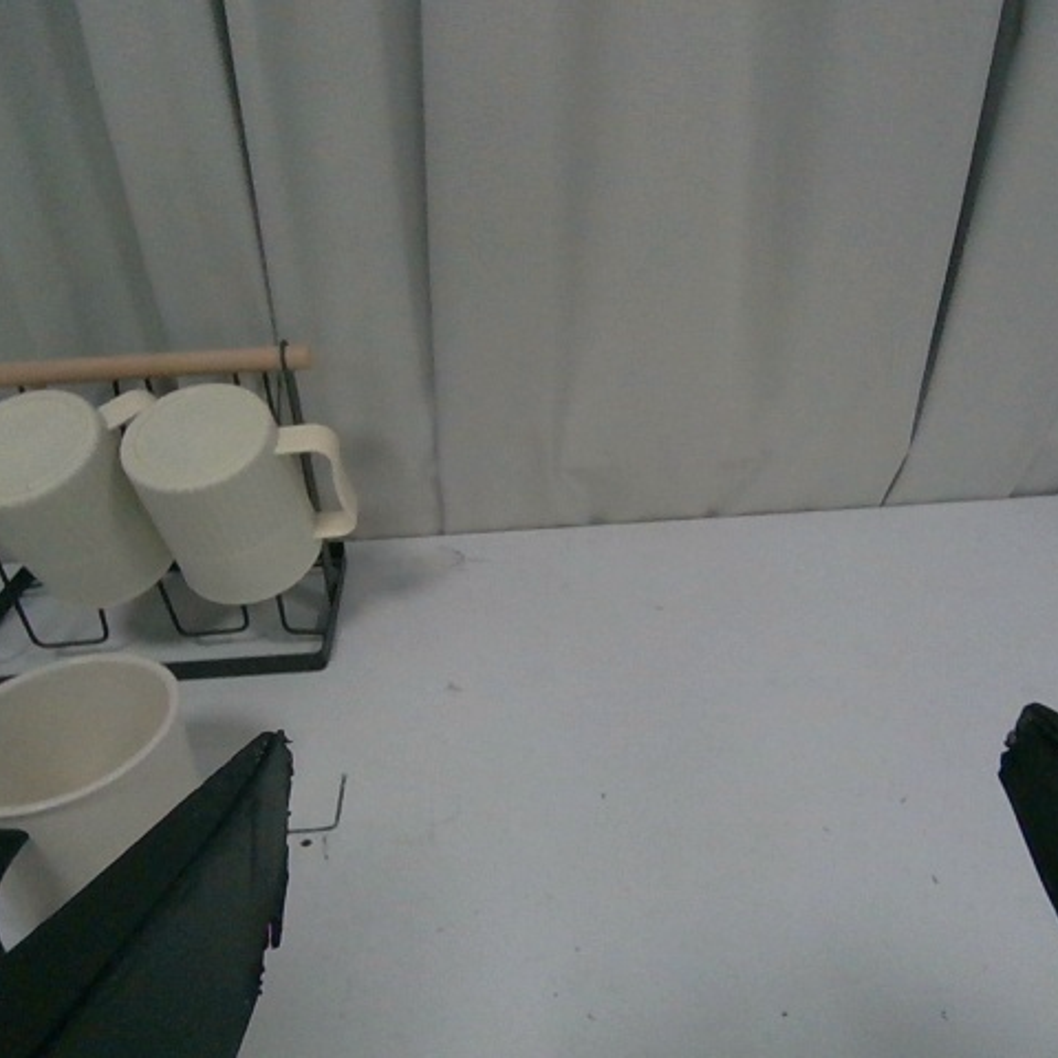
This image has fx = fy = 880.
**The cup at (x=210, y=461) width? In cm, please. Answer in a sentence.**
Measured across, the cup at (x=210, y=461) comes to 9.9 cm.

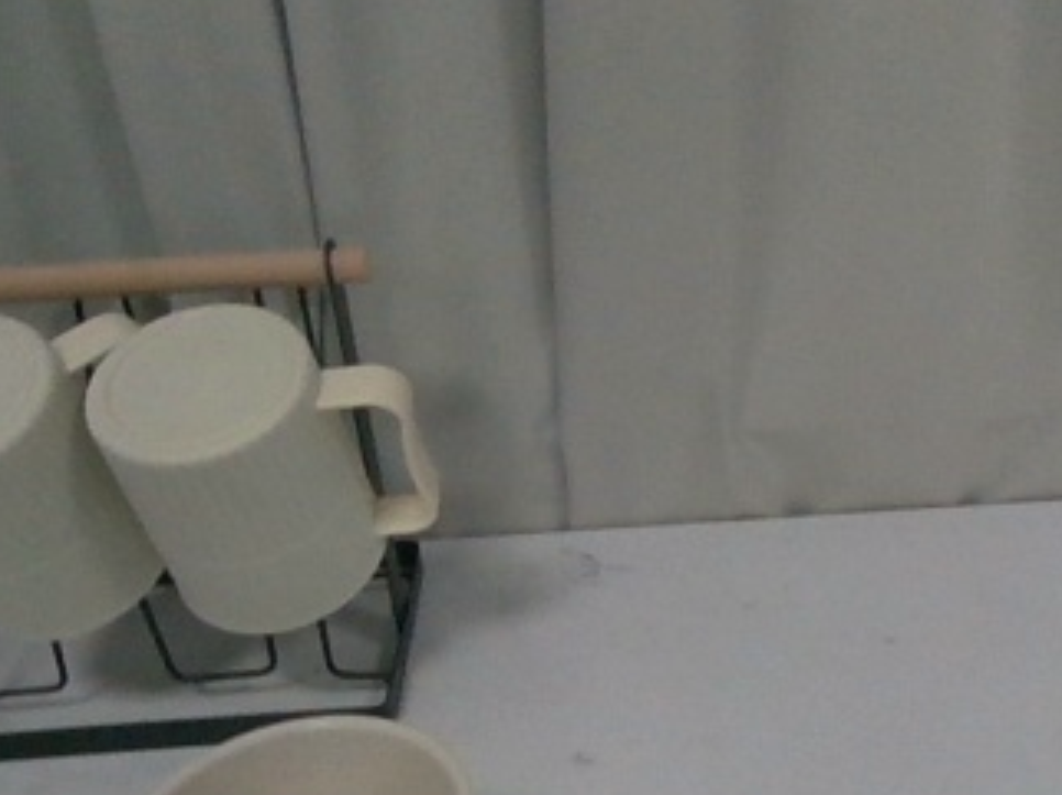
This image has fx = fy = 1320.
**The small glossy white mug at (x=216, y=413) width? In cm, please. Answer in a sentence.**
Measured across, the small glossy white mug at (x=216, y=413) comes to 9.9 cm.

